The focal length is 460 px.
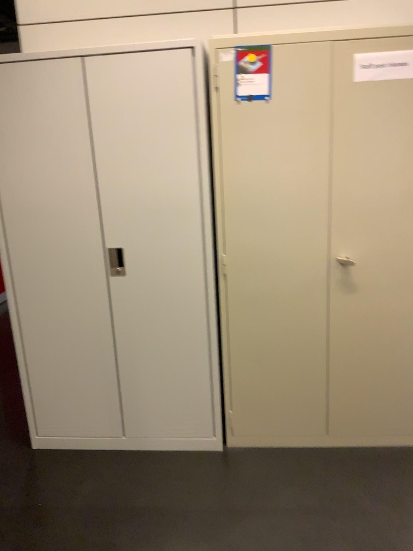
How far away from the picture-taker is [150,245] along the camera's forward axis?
2076mm

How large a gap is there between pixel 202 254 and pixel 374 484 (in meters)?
1.26

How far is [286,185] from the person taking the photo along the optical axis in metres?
1.99

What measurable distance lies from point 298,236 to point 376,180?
40cm

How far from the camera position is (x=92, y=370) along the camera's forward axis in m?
2.26

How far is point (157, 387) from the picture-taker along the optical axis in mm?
2252

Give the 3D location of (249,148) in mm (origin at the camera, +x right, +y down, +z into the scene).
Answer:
(188, -516, 1964)

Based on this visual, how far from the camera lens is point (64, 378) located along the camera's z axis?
2.29 metres

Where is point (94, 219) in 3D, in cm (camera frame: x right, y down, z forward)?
(-50, -22, 207)

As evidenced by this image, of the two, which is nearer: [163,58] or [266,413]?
[163,58]

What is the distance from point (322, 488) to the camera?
2.01m

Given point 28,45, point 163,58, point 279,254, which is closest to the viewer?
point 163,58

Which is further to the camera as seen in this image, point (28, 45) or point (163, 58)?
point (28, 45)

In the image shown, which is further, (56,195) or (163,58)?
(56,195)

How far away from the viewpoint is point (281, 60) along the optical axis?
1.88m

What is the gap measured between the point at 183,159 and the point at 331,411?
4.57ft

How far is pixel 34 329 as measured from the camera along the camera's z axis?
224cm

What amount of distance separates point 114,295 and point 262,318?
702mm

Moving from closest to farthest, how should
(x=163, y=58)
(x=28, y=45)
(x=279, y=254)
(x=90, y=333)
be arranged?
(x=163, y=58) < (x=279, y=254) < (x=90, y=333) < (x=28, y=45)

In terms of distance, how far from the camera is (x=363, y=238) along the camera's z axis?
6.68 feet

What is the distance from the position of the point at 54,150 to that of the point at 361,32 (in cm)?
137

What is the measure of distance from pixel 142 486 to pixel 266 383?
2.43 ft

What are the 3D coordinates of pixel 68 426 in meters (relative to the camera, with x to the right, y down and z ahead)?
(-0.70, 0.80, 2.34)
